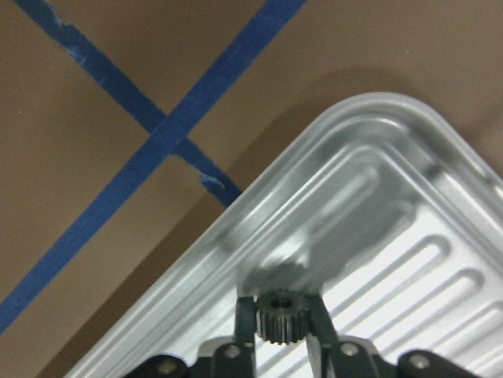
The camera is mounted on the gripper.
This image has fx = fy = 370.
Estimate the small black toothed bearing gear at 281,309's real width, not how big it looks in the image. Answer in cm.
2.0 centimetres

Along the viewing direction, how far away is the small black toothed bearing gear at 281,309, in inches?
5.5 inches

